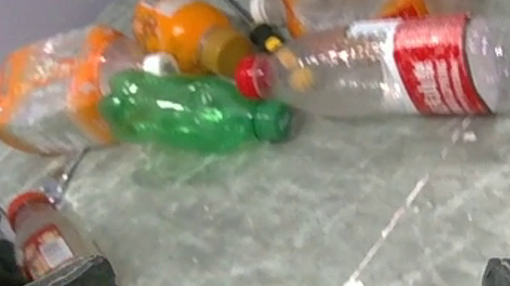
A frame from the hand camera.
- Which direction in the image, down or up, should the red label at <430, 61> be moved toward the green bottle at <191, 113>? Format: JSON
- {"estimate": "down"}
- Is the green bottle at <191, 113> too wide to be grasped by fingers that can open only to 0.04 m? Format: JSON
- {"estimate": true}
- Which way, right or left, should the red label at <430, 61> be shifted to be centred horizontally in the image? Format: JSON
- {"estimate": "left"}
